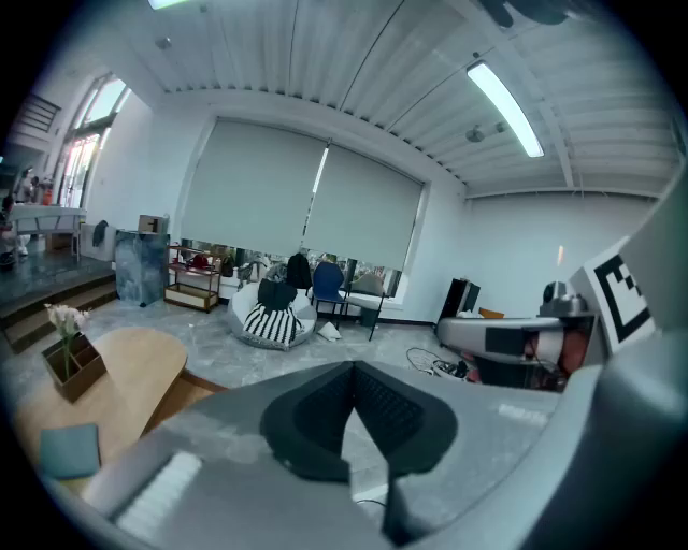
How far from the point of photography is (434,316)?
116.85 inches

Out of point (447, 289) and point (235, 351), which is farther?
point (447, 289)

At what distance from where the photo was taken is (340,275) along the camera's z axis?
87.07 inches

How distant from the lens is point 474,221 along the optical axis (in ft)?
8.435

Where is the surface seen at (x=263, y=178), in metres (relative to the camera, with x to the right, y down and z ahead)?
(-1.123, -1.323, 1.774)

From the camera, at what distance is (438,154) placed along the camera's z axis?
2.026m

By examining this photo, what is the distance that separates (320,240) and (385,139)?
5.993 feet

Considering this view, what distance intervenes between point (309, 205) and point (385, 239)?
4.133 feet

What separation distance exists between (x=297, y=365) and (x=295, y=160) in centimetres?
243.1

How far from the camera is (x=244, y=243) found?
6.192 feet

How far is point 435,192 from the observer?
2.432 m

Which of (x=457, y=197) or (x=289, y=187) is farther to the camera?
(x=457, y=197)

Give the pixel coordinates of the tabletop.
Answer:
(119, 372)

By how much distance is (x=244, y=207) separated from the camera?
1.782 m

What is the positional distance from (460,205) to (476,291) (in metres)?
1.717

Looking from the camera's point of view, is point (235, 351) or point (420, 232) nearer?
point (235, 351)

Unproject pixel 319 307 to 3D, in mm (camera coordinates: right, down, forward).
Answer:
(-409, 384, 2168)

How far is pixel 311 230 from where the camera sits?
6.977 ft
